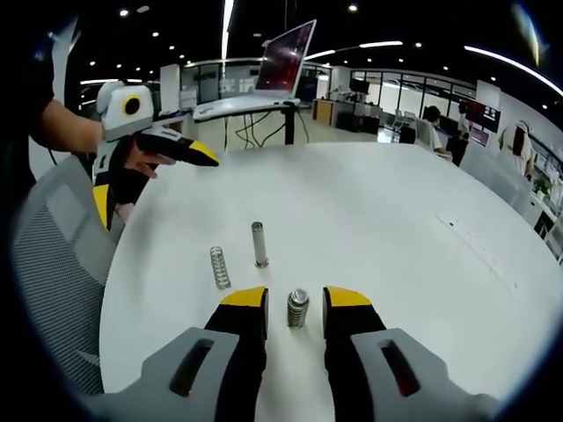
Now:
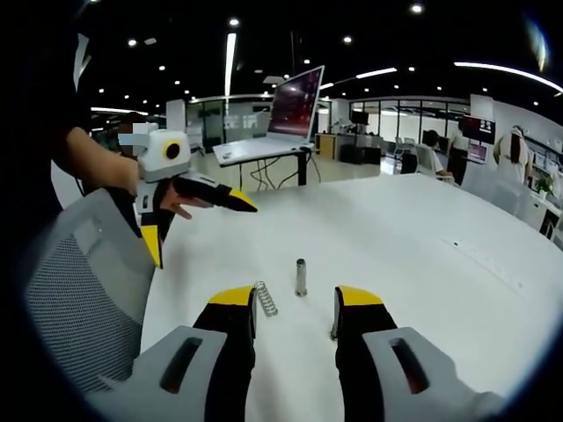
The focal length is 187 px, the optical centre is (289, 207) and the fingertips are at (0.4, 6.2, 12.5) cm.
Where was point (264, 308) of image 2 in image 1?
[216, 278]
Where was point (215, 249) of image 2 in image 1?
[183, 210]
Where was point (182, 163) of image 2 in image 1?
[143, 118]
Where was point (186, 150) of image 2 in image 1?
[147, 105]
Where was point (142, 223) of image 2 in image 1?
[95, 184]
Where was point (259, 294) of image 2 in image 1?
[214, 261]
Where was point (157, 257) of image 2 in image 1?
[104, 217]
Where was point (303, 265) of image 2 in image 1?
[259, 229]
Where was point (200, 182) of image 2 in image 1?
[161, 137]
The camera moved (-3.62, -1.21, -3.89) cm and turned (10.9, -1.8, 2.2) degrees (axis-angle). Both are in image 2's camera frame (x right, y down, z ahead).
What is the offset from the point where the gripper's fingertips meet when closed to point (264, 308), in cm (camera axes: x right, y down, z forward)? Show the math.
Match in image 1: (216, 278)
Lens distortion: too large to triangulate
Estimated depth ≈ 20.6 cm
Right of the camera ≈ -3.0 cm
Down from the camera ≈ 12.5 cm
From the fingertips = (right, down, depth) - fingertips = (-3.0, 12.5, 20.6) - (0.4, 6.2, 12.5) = (-3.4, 6.3, 8.1) cm
Is that point where the fingertips would close? no
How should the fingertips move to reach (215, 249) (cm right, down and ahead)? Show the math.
Match in image 1: (183, 210)
Lens distortion: too large to triangulate
Estimated depth ≈ 32.3 cm
Right of the camera ≈ -13.8 cm
Down from the camera ≈ 7.8 cm
From the fingertips = (right, down, depth) - fingertips = (-13.8, 7.8, 32.3) - (0.4, 6.2, 12.5) = (-14.2, 1.6, 19.8) cm
Is that point where the fingertips would close? no
